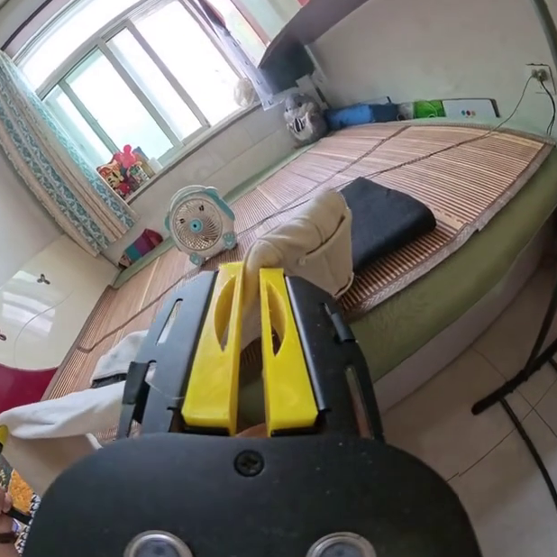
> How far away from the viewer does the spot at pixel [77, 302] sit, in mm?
1563 mm
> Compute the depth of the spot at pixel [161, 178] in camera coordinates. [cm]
203.4 cm
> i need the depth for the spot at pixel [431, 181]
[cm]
70.2 cm
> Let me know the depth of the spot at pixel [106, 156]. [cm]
201.9 cm
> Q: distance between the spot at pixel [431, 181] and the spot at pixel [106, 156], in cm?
275.9 cm
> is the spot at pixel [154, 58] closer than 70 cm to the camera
no
